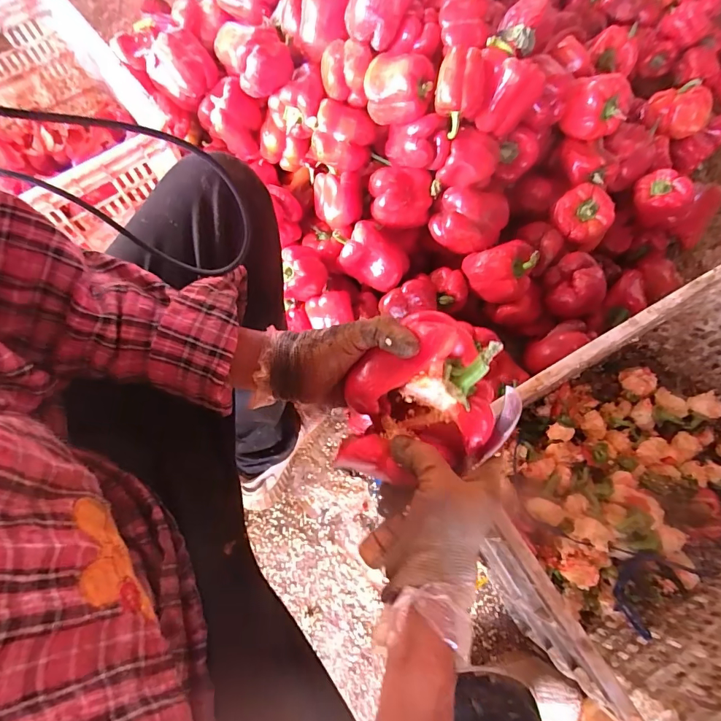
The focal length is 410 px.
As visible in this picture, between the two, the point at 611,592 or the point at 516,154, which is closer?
the point at 611,592

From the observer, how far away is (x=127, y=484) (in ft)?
0.938

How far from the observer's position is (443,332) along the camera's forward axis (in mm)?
303

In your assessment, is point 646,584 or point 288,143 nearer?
point 646,584

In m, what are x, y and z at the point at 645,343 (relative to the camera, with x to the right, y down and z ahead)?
(0.534, -0.032, 0.775)

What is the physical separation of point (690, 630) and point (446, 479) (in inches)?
18.51

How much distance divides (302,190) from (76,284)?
55.2 centimetres

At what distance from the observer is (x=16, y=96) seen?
0.881 m

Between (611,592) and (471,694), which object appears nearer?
(471,694)

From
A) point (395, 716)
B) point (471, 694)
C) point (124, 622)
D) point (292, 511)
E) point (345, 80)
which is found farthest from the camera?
point (292, 511)

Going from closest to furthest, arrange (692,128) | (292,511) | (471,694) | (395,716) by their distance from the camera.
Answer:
(395,716)
(471,694)
(292,511)
(692,128)

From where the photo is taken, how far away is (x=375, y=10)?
0.594m

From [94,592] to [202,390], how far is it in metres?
0.153

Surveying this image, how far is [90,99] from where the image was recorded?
0.886 meters

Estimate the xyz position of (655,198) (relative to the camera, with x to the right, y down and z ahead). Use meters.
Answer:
(0.532, -0.291, 0.745)

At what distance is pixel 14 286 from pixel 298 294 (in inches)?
16.77

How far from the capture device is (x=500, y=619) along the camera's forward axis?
651 millimetres

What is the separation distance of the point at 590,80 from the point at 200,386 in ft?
2.476

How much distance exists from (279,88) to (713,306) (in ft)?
2.482

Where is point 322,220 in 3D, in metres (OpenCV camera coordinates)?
(-0.068, -0.253, 0.745)

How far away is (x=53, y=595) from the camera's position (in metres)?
0.179

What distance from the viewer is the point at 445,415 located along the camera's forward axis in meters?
0.325

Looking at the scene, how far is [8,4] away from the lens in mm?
801
